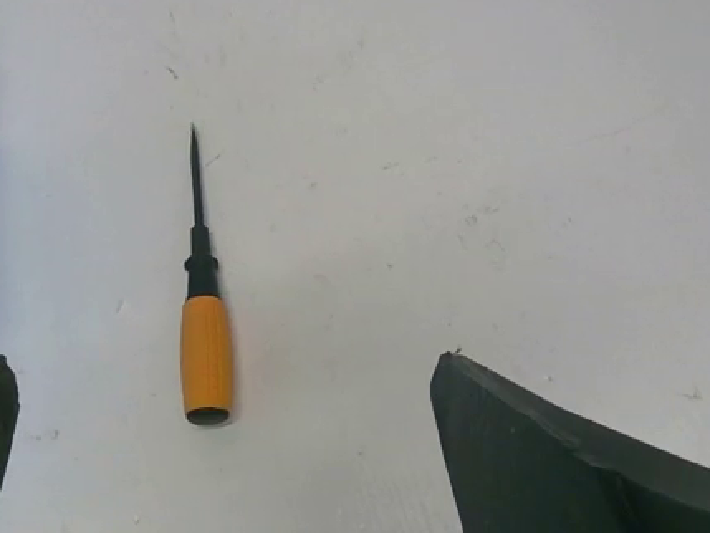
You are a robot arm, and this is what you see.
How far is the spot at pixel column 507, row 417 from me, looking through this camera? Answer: 11.7 centimeters
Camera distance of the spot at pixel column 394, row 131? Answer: 34.7 centimeters
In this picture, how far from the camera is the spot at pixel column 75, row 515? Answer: 29.1 centimeters
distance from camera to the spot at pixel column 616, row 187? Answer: 31.7 centimeters
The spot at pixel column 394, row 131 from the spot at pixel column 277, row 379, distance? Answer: 13.1 centimeters
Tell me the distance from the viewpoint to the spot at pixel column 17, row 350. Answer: 33.0 centimeters
